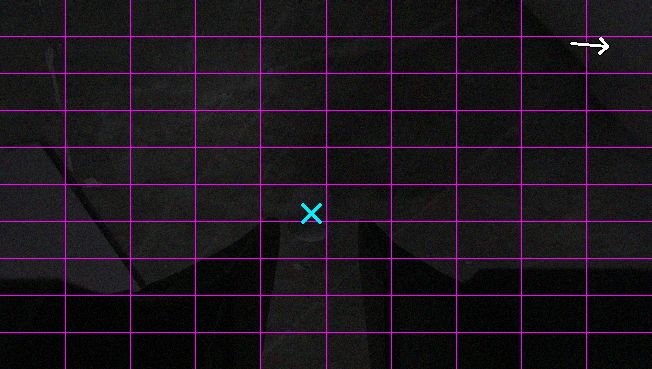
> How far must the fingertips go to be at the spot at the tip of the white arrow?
0.121 meters
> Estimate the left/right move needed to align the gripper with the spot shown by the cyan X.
0.003 meters to the left
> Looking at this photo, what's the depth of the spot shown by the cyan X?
0.145 meters
